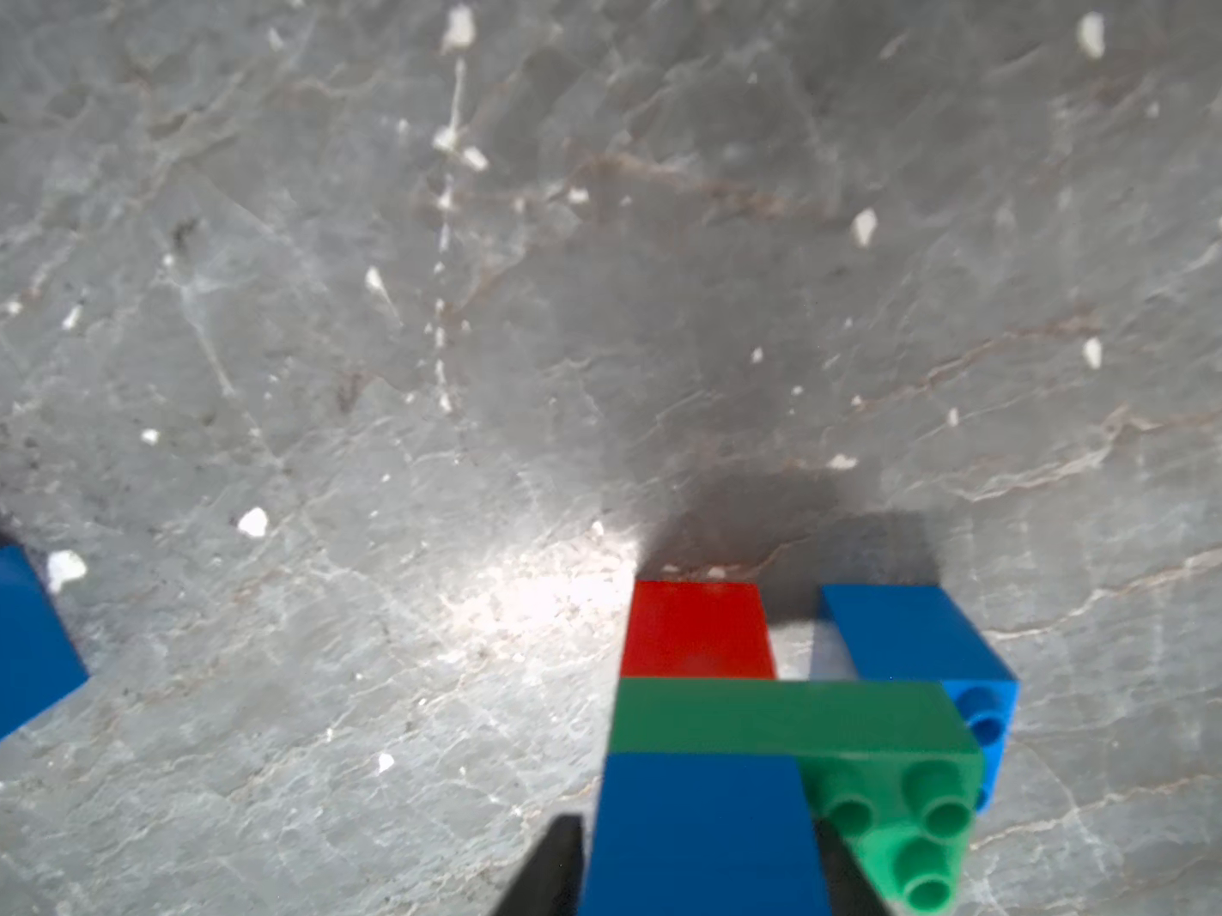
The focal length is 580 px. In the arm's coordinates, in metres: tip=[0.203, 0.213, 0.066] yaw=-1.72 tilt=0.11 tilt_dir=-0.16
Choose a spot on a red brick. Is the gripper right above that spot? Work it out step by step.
Red brick: pixel (695, 629)
Spot straight below the gripper: (702, 635)
Offset right in the image ≈ -0.001 m
Offset up in the image ≈ 0.016 m
Image right, in the arm's axes = (cos(yaw), sin(yaw)) = (cos(-1.72), sin(-1.72)) = (-0.149, -0.989)
Image up, in the arm's axes = (-sin(yaw), cos(yaw)) = (0.989, -0.149)
Move = offset right * image right + offset up * image up = -0.001 * (-0.149, -0.989) + 0.016 * (0.989, -0.149) = (0.016, -0.001) m
Target = tip + move = (0.203, 0.213) + (0.016, -0.001) = (0.219, 0.212) m
Distance to move = sqrt(0.016^2 + (-0.001)^2) = 0.016 m
Lined up (within 0.02 m)? 0.016 < 0.02, so yes
